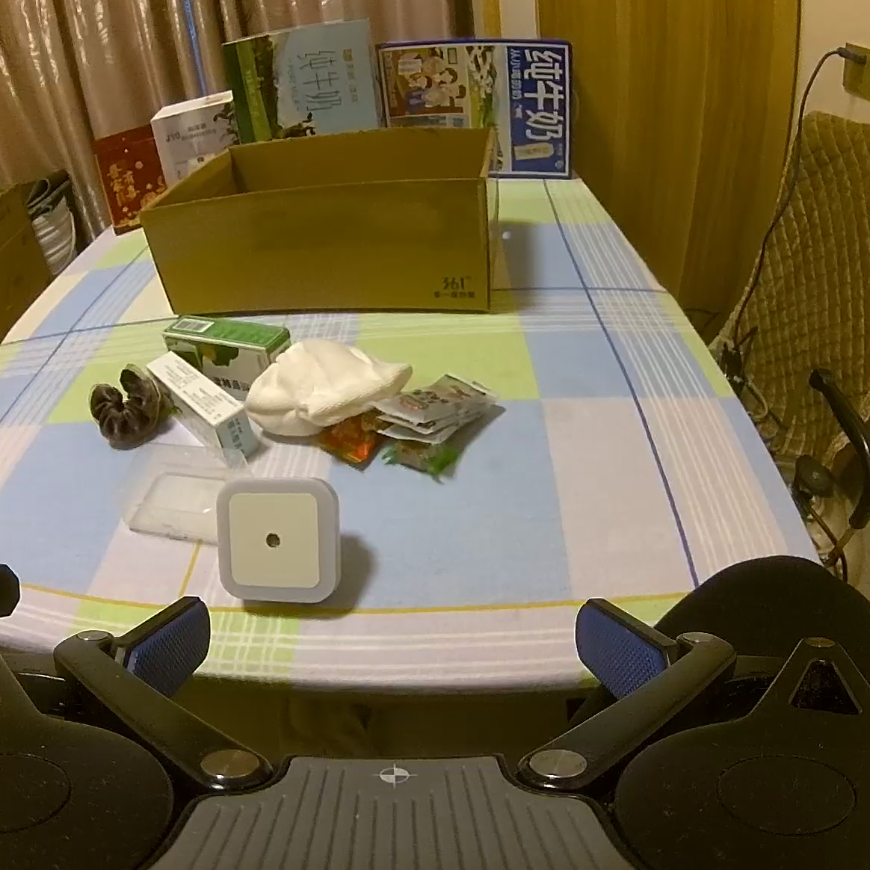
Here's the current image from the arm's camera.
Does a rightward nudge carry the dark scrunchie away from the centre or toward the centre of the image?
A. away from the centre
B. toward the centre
B
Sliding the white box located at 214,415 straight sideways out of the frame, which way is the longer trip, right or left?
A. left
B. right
B
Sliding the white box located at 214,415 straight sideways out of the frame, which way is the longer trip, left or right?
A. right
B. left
A
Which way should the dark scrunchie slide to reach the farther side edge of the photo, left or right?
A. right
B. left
A
